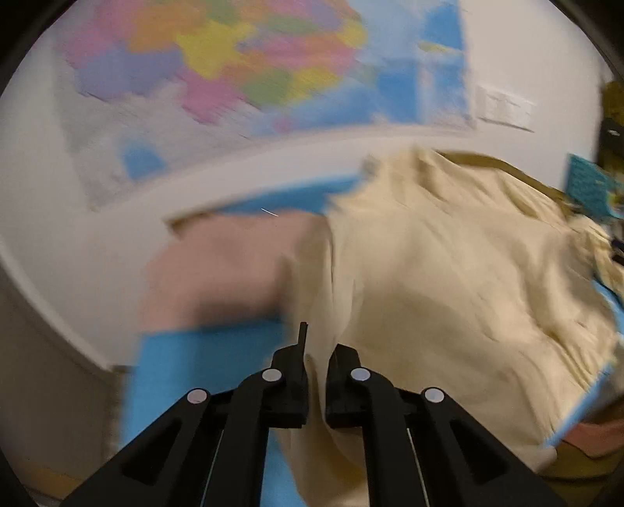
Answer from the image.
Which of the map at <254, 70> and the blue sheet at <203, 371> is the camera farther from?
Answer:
the map
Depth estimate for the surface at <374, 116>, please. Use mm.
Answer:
399 millimetres
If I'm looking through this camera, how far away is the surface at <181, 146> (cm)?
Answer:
38.7 centimetres
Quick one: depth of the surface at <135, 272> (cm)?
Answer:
56.7 centimetres
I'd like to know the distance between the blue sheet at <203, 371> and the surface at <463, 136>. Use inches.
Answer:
26.5 inches
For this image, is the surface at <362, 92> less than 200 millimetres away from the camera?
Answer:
no
